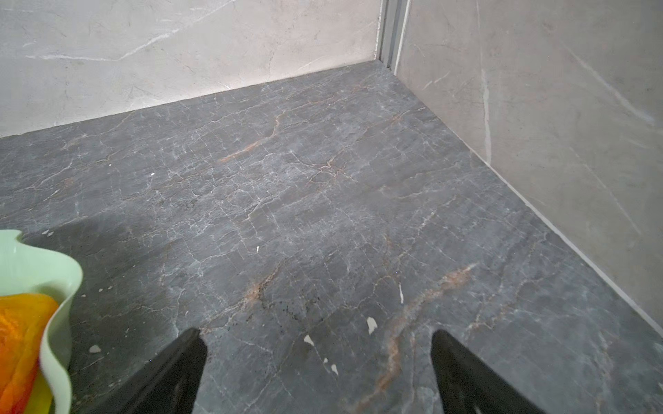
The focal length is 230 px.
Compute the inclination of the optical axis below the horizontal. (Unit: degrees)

roughly 52 degrees

